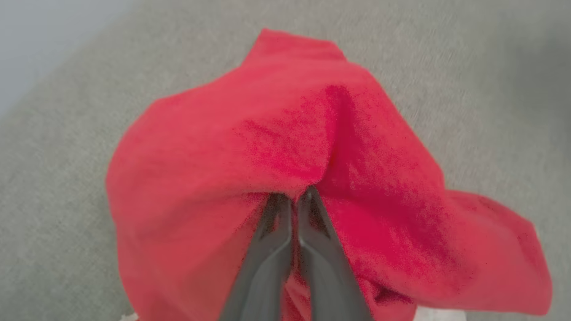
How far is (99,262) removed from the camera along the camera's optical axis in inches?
7.58

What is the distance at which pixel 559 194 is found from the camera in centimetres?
24.8

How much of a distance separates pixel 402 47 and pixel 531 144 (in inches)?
5.97

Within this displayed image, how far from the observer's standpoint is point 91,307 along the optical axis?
182 millimetres

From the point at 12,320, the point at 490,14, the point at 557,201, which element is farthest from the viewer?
the point at 490,14

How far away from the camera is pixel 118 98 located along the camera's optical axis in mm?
245

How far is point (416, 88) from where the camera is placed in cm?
27.3

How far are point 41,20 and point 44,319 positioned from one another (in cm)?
32.7

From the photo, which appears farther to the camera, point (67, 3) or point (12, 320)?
point (67, 3)

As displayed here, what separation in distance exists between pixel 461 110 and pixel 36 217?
0.347 meters

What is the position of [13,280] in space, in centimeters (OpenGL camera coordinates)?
(-16.8, -7.4, -18.9)

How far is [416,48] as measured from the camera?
0.978 feet

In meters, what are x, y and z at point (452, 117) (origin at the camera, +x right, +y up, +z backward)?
(0.151, 0.039, -0.264)

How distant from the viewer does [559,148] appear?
0.268 meters

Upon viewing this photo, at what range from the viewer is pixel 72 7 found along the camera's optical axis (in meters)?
0.356

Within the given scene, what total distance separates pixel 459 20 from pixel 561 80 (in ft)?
0.418

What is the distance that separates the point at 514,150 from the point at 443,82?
0.088 metres

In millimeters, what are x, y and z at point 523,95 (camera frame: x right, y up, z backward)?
(242, 66, -288)

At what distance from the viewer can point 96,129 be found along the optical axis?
0.784ft

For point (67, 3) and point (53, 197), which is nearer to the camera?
point (53, 197)

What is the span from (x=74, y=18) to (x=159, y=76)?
0.705ft

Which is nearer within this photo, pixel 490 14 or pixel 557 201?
pixel 557 201

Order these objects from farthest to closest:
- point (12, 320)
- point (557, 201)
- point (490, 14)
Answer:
point (490, 14) > point (557, 201) > point (12, 320)
